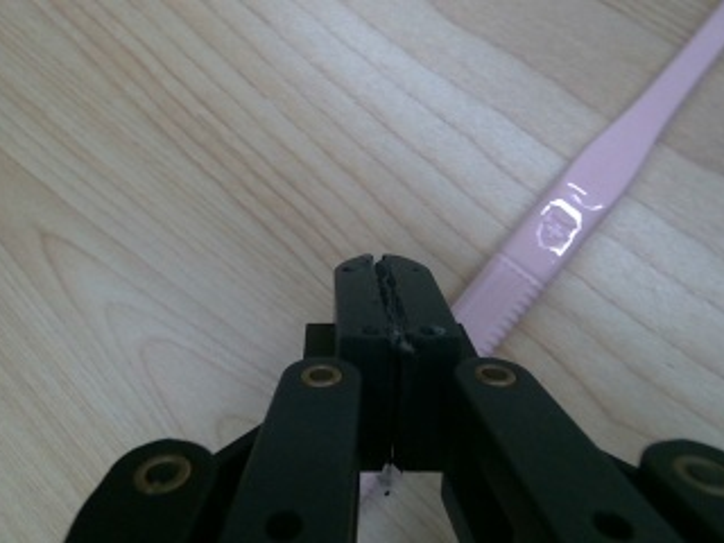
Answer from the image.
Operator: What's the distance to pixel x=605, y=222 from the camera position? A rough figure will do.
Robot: 11 centimetres
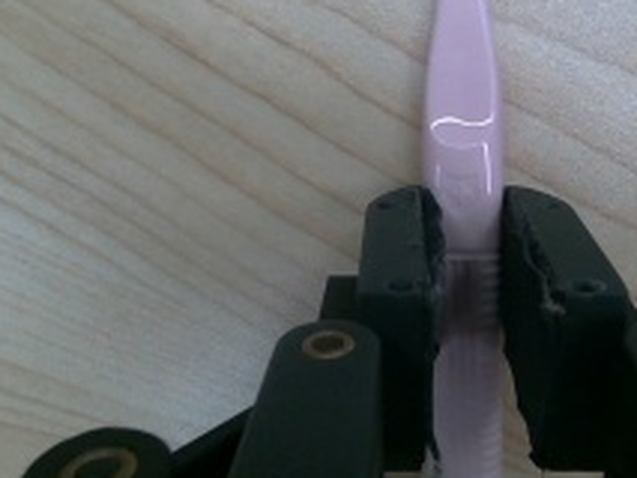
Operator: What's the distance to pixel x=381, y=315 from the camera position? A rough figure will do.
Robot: 7 centimetres
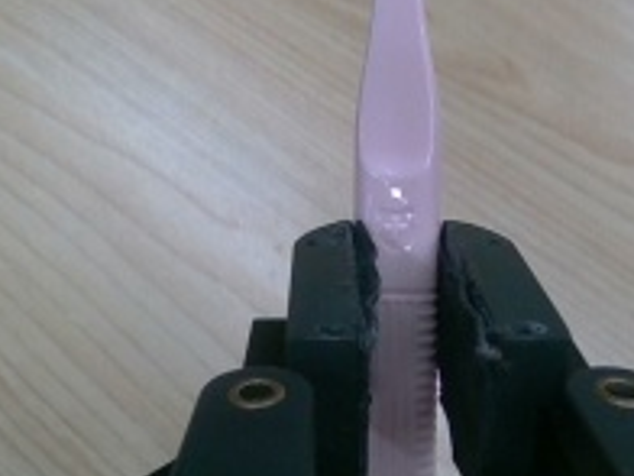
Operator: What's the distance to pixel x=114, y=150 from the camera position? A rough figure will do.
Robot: 21 centimetres
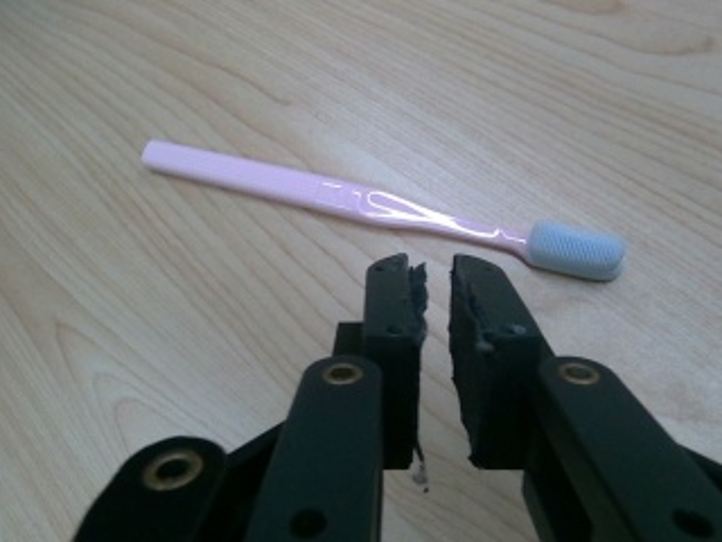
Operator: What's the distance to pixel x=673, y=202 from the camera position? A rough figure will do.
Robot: 14 centimetres
